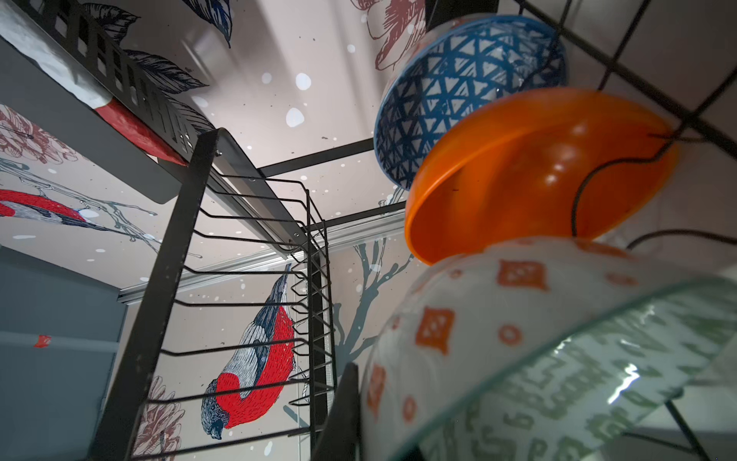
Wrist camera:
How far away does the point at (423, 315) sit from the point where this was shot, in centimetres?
~6.7 cm
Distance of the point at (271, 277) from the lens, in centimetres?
~72.5 cm
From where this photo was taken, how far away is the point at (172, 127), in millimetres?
~286 mm
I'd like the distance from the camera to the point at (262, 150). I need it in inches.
~18.6 in
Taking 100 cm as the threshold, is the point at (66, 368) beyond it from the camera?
no
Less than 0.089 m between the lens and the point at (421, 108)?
no
